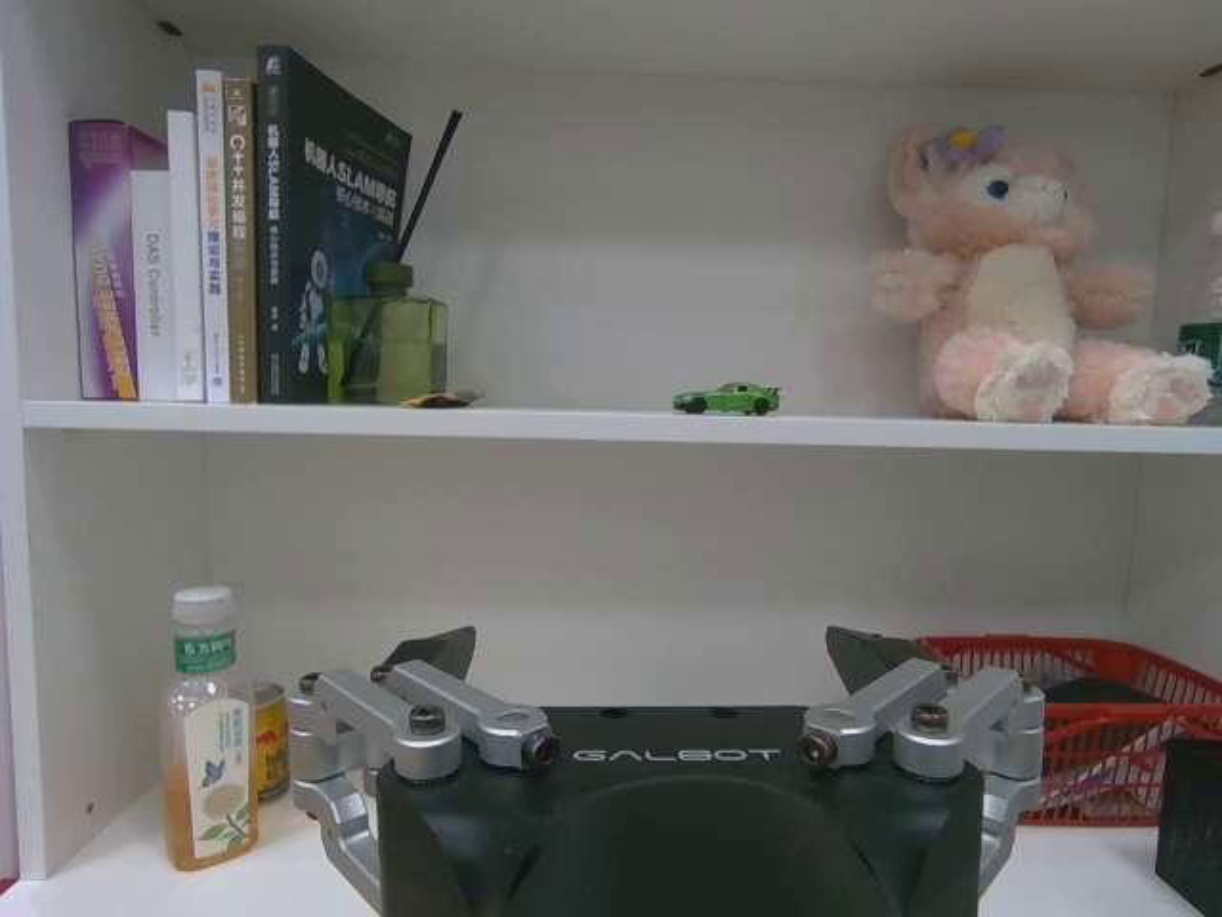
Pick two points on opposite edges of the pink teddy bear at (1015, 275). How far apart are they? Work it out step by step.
Physical size ≈ 24.2 cm
Opposite edges: (873, 275), (1146, 275)
Size in pixels = 1146 - 873 = 273 px
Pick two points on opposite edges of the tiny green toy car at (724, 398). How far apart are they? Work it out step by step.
Physical size ≈ 7.9 cm
Opposite edges: (674, 398), (778, 398)
Size in pixels = 778 - 674 = 104 px
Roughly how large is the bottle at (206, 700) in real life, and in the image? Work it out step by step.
Physical size ≈ 20.7 cm
Opposite edges: (202, 587), (212, 864)
Size in pixels = sqrt((212 - 202)^2 + (864 - 587)^2) = 277 px
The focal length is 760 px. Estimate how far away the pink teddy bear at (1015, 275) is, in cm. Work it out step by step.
Distance from the camera = focal length * physical size / size in pixels = 760 * 24.2 / 273 = 67.4 cm
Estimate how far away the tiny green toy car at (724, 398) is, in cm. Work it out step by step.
Distance from the camera = focal length * physical size / size in pixels = 760 * 7.9 / 104 = 57.7 cm
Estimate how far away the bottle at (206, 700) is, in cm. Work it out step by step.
Distance from the camera = focal length * physical size / size in pixels = 760 * 20.7 / 277 = 56.8 cm
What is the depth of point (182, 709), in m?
0.541
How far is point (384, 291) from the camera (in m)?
0.621
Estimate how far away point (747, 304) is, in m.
0.749
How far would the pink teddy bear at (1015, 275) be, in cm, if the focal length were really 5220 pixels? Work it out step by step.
Distance from the camera = focal length * physical size / size in pixels = 5220 * 24.2 / 273 = 462.7 cm
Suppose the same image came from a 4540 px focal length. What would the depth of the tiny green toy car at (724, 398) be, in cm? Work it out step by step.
Distance from the camera = focal length * physical size / size in pixels = 4540 * 7.9 / 104 = 344.9 cm
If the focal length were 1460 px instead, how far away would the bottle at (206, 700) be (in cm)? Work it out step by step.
Distance from the camera = focal length * physical size / size in pixels = 1460 * 20.7 / 277 = 109.1 cm
